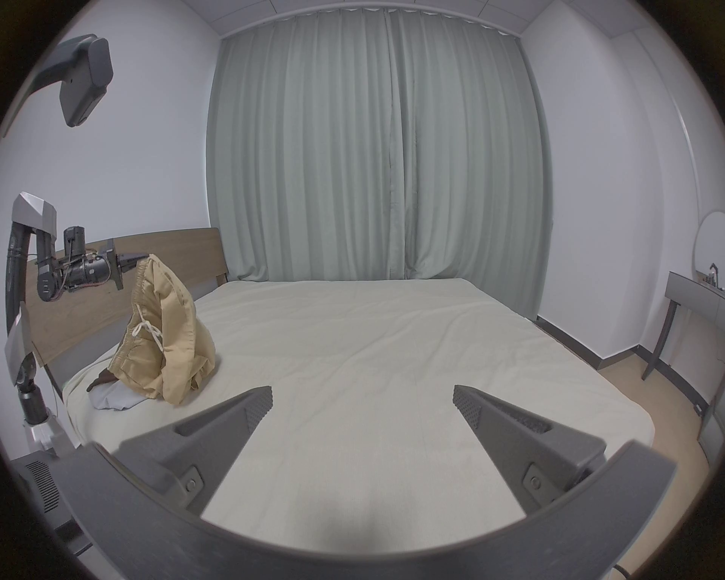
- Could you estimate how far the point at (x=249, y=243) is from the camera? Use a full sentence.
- The camera is separated from the point at (x=249, y=243) by 1.40 meters.
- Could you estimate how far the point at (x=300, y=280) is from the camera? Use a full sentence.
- The camera is separated from the point at (x=300, y=280) by 1.52 meters.
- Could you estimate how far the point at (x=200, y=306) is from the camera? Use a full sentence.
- The camera is separated from the point at (x=200, y=306) by 0.97 meters.
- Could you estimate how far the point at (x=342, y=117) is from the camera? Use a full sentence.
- The camera is separated from the point at (x=342, y=117) by 1.10 meters.
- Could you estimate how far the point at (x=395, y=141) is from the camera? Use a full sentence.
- The camera is separated from the point at (x=395, y=141) by 1.12 meters.
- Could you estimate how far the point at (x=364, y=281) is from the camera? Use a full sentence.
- The camera is separated from the point at (x=364, y=281) by 1.42 meters.
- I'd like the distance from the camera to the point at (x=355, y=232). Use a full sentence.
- The point at (x=355, y=232) sits 1.39 meters from the camera.
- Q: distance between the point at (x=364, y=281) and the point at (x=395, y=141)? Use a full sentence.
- As the crow flies, the point at (x=364, y=281) to the point at (x=395, y=141) is 1.02 meters.
